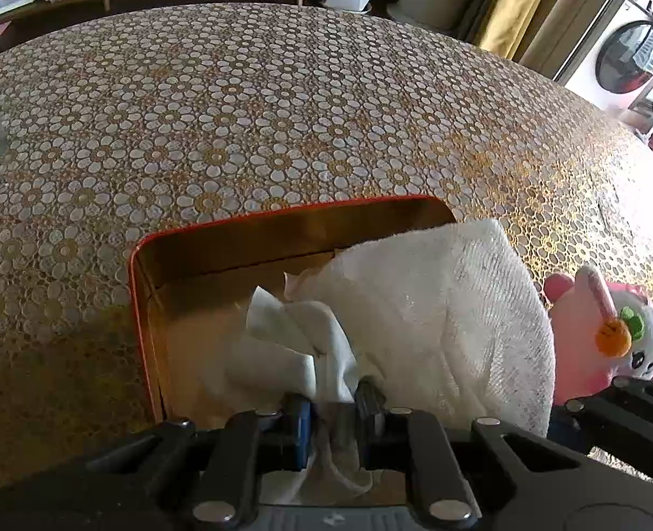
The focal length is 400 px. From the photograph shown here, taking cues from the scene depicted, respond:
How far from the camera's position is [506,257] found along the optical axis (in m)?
0.141

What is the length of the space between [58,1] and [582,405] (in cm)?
167.8

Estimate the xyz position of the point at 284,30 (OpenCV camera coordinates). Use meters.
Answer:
(-0.050, -0.279, 0.418)

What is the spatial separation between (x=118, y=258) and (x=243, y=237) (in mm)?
97

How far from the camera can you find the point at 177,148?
296 millimetres

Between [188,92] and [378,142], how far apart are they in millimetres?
179

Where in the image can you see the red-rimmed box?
(143, 283)

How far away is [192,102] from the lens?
1.071ft

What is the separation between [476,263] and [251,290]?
14.9 centimetres

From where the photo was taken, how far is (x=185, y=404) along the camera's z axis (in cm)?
20.8

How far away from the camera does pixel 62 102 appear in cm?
30.2

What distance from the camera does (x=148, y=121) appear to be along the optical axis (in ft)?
1.002

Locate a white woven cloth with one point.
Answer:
(444, 315)

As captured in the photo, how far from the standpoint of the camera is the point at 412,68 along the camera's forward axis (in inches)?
16.89

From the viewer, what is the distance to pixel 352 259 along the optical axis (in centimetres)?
16.5

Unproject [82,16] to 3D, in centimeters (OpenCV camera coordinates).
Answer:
(-94.9, -99.8, 114.1)

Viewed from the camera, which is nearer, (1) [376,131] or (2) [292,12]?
(1) [376,131]

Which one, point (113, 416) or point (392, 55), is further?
point (392, 55)

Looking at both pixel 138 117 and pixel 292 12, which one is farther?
pixel 292 12
